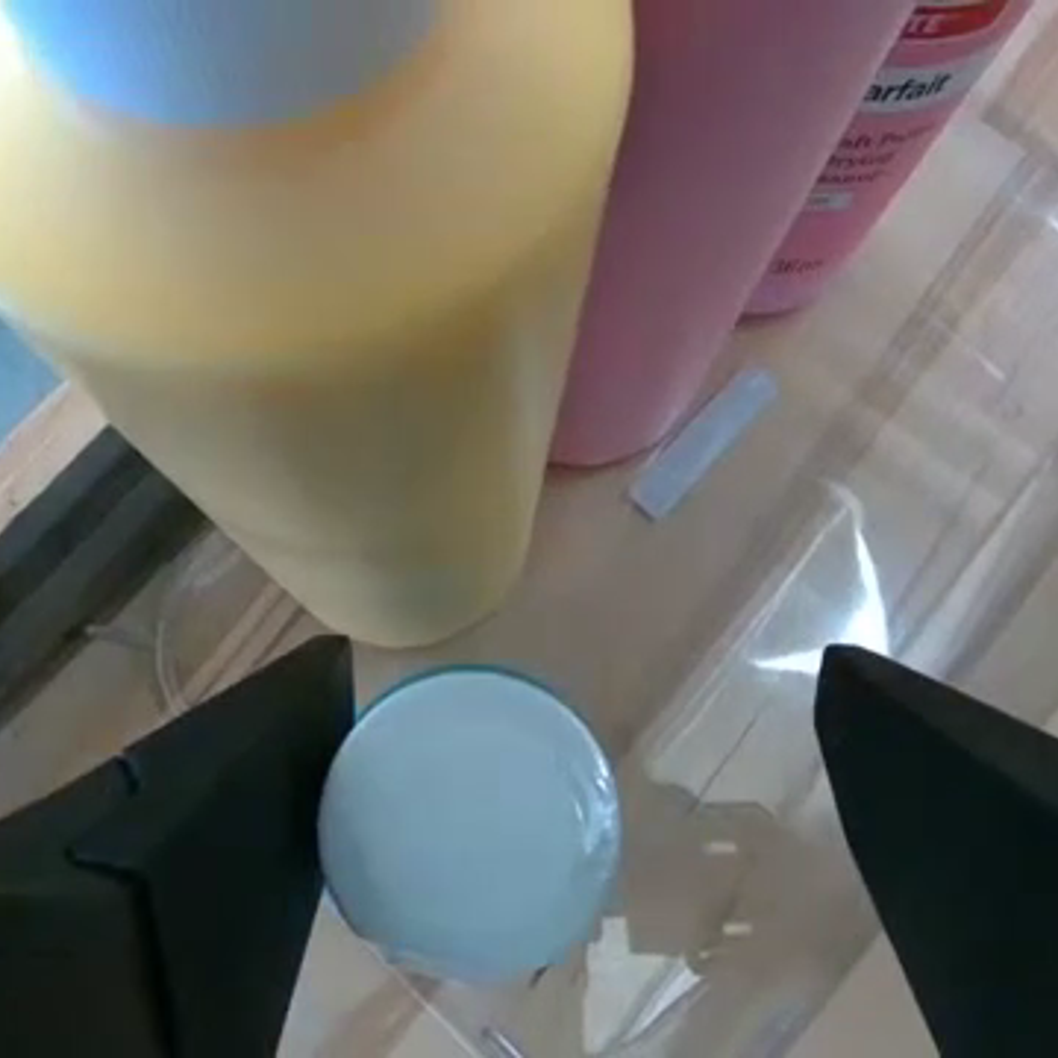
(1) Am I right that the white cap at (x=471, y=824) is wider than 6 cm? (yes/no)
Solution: no
